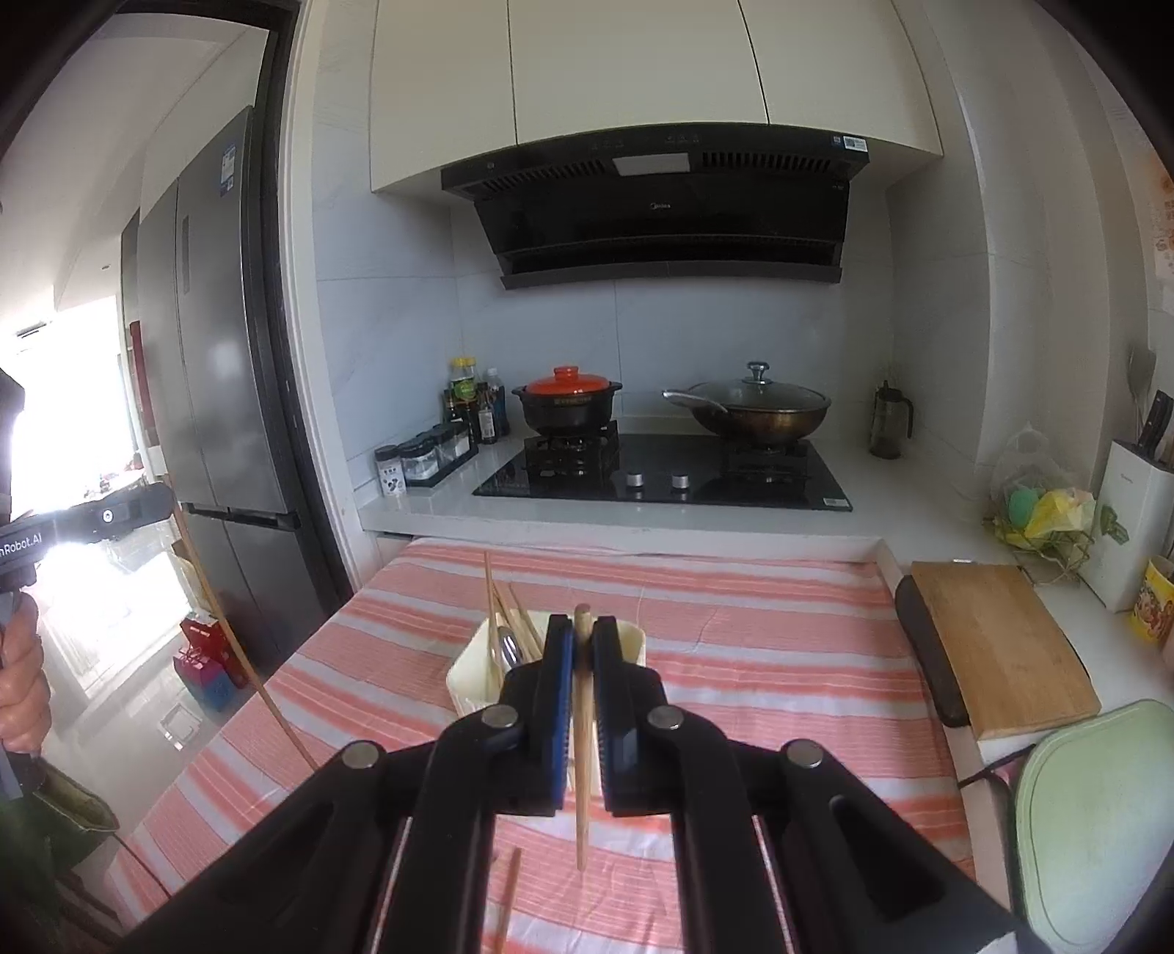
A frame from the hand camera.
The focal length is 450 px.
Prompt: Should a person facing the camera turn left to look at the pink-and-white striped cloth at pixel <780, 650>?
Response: yes

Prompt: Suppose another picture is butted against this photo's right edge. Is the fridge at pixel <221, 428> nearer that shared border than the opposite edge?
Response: no

